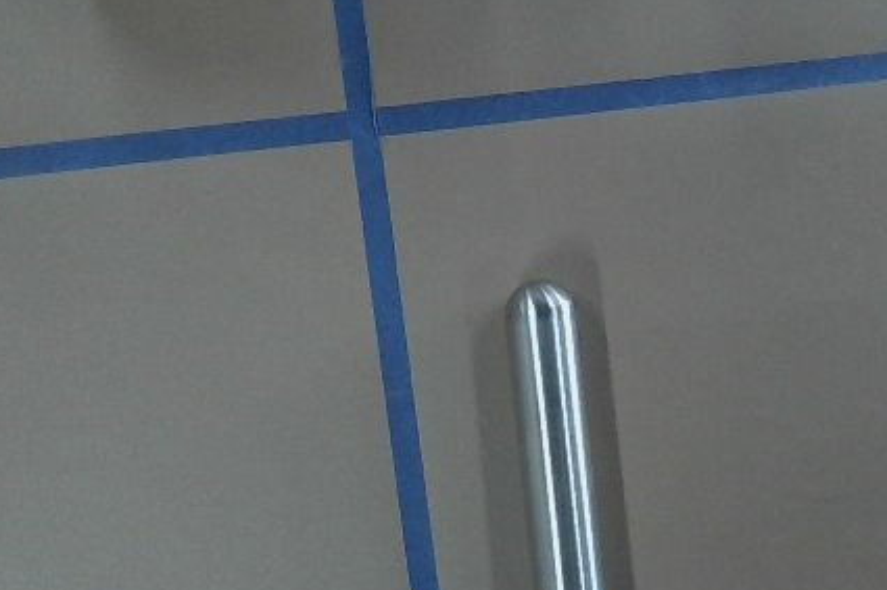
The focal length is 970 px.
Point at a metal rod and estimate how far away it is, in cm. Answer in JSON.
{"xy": [545, 330], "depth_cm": 32.7}
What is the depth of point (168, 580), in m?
0.331
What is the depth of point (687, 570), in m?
0.348
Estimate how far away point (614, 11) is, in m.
0.331
